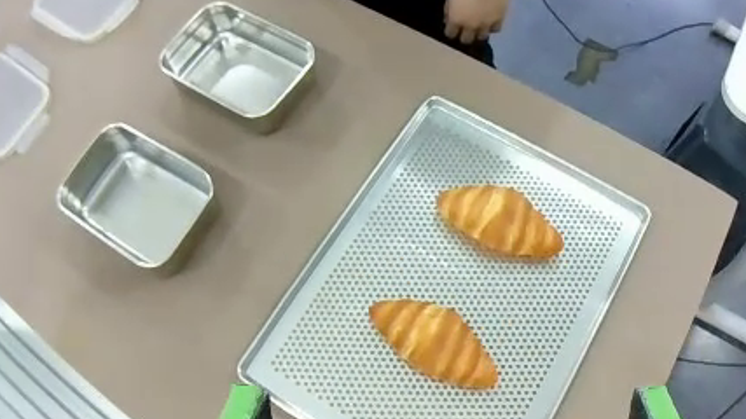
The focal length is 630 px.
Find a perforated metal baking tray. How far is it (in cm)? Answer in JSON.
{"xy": [584, 224], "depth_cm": 72.2}
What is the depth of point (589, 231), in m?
0.719
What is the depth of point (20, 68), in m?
0.775
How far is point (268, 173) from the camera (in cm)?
72.8
